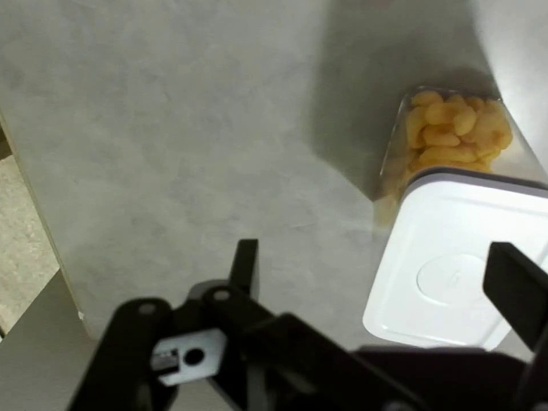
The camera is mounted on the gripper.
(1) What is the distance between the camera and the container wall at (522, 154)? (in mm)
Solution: Approx. 287 mm
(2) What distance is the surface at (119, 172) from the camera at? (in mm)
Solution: Approx. 505 mm
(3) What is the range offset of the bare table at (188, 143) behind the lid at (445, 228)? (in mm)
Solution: Approx. 207 mm
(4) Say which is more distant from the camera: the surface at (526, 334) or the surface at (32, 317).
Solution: The surface at (32, 317)
